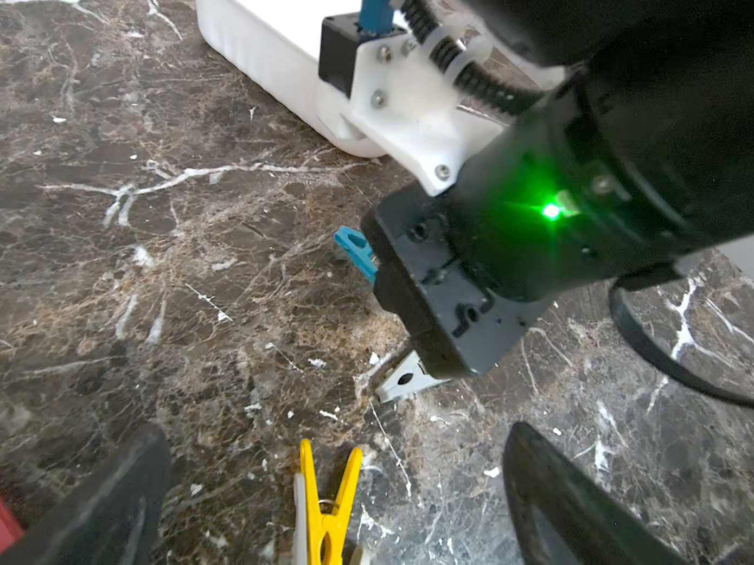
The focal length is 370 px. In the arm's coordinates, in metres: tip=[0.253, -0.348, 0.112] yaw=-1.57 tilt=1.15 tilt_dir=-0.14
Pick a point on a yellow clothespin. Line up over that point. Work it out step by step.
Yellow clothespin: at (326, 526)
Where the gripper would land: (270, 487)
Gap right in the image ≈ 0.024 m
Gap up in the image ≈ -0.014 m
Image right, in the arm's axes = (cos(yaw), sin(yaw)) = (cos(-1.57), sin(-1.57)) = (0.001, -1.000)
Image up, in the arm's axes = (-sin(yaw), cos(yaw)) = (1.000, 0.001)
Move = gap right * image right + gap up * image up = 0.024 * (0.001, -1.000) + (-0.014) * (1.000, 0.001) = (-0.014, -0.024) m
Target = tip + move = (0.253, -0.348) + (-0.014, -0.024) = (0.239, -0.372) m
Length of the move = sqrt((-0.014)^2 + (-0.024)^2) = 0.028 m
Lined up to begin with (within 0.02 m)? 0.028 >= 0.02, so no
